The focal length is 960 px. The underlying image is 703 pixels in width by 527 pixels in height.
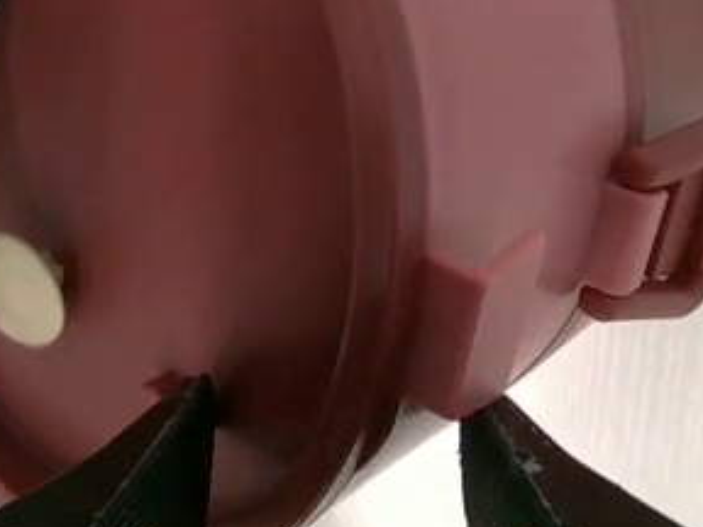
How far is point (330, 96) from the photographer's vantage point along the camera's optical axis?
0.391 ft

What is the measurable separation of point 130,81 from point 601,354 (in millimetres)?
183

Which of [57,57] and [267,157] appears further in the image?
[57,57]

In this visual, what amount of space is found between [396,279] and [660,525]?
39 mm

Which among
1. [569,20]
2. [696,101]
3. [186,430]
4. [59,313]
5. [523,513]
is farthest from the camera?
[696,101]

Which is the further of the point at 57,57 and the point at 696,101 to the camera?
the point at 696,101

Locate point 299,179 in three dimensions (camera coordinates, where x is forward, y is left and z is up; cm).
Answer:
(12.6, 0.7, 1.1)

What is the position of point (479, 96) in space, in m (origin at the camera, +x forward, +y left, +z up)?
(0.118, -0.016, 0.021)

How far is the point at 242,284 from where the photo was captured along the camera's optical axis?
137 mm

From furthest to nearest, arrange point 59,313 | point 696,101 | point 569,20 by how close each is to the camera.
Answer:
point 696,101
point 59,313
point 569,20

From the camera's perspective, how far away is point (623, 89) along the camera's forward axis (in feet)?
0.498

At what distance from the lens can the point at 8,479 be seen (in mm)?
181

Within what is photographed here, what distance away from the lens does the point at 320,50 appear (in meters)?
0.118

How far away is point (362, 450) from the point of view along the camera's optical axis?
12.3 cm

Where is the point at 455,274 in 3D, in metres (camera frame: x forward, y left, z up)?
(0.111, -0.012, -0.001)

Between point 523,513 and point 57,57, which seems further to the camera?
point 57,57

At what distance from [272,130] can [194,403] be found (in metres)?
0.038

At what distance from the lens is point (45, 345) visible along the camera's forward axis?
6.74 inches

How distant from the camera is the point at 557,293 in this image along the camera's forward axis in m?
0.150

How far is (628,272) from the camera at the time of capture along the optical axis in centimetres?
15.2

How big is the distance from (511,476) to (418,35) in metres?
0.051

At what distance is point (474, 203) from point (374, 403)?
1.08 inches

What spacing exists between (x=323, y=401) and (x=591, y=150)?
0.056 metres
